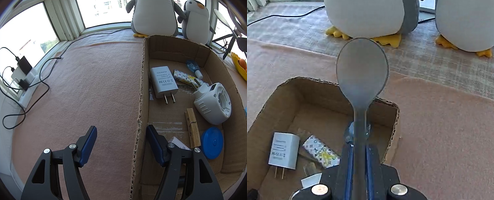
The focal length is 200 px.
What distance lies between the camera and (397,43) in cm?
35.1

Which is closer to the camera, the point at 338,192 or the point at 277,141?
the point at 338,192

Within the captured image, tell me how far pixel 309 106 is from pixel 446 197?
0.23m

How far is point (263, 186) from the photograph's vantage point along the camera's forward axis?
0.814 ft

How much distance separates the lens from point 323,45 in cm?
38.6

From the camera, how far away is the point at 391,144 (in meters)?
0.19

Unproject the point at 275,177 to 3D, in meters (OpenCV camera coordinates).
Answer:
(-0.133, 0.111, 0.254)

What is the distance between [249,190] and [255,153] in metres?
0.06

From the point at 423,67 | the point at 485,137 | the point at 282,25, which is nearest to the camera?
the point at 485,137

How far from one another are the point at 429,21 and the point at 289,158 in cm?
35.3

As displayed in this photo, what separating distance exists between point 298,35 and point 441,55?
0.993ft

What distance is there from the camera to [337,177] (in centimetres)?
8.9

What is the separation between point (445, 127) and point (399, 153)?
7.1cm

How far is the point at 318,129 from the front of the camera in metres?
0.28

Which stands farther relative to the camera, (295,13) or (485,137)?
(295,13)

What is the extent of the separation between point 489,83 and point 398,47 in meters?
0.17

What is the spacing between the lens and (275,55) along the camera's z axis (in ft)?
1.28

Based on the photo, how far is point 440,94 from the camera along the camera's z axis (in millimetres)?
288

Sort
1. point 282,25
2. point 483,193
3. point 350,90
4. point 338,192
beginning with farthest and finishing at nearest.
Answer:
1. point 282,25
2. point 483,193
3. point 350,90
4. point 338,192

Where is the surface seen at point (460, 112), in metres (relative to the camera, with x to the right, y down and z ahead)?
(0.128, 0.017, 0.270)

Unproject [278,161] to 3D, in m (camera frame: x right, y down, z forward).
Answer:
(-0.120, 0.082, 0.240)

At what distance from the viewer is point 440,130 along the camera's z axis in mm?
261

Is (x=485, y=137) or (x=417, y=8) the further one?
(x=417, y=8)
